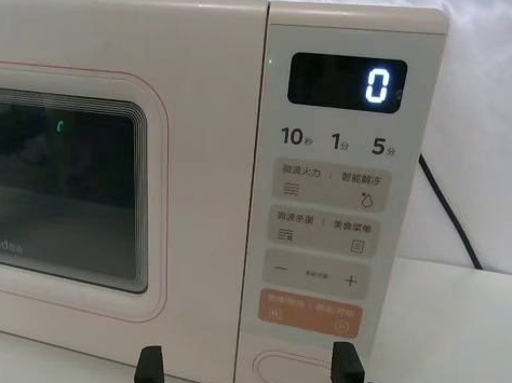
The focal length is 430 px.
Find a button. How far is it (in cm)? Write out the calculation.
Location: (334, 277)
Opposite edges: (263, 265), (368, 283)
Span in the image = √((368 - 263)² + (283 - 265)²) = 107 px
True span ≈ 5.8 cm
Depth = focal length × true span / span in the image = 430 × 5.8 / 107 = 23.3 cm
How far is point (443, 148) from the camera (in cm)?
47.2
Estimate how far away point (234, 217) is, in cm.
24.0
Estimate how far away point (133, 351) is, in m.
0.296
